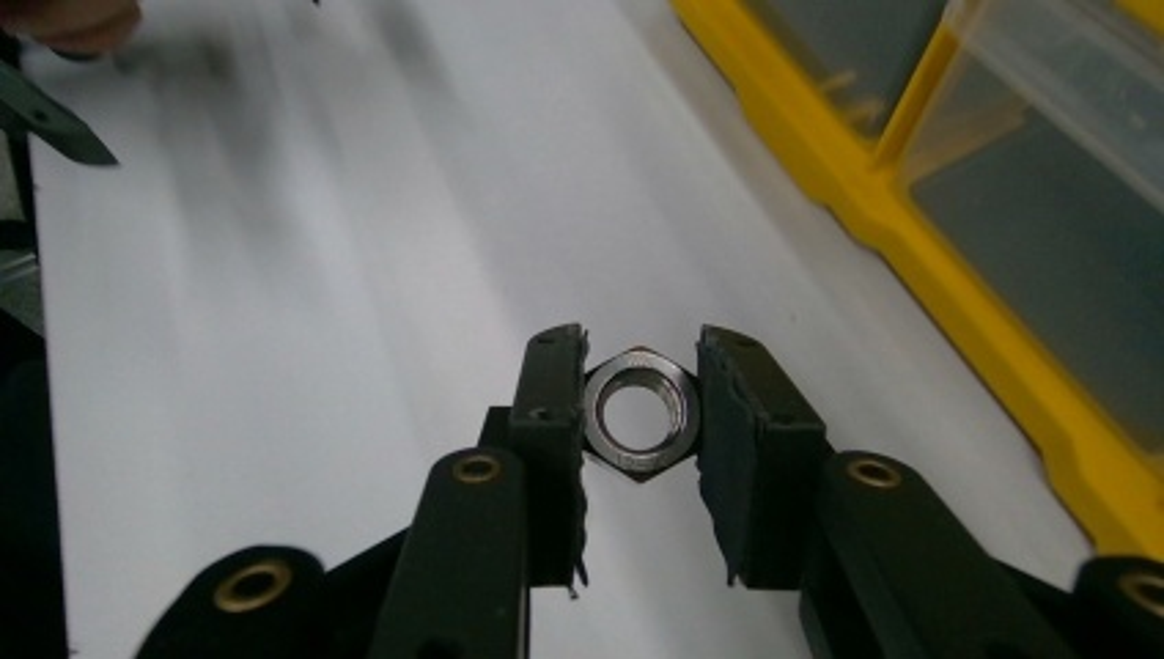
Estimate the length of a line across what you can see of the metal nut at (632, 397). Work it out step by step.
Physical size ~ 2.0 cm
Edges: (613, 358), (668, 468)
Apparent size = sqrt((668 - 613)**2 + (468 - 358)**2) = 123 px
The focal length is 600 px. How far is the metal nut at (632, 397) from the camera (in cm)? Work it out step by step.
Depth = focal length * physical size / apparent size = 600 * 2.0 / 123 = 9.8 cm
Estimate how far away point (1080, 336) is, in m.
0.159
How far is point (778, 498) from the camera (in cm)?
7.5
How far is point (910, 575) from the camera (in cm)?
5.3
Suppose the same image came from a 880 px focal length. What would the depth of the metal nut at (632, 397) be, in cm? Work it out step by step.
Depth = focal length * physical size / apparent size = 880 * 2.0 / 123 = 14.3 cm
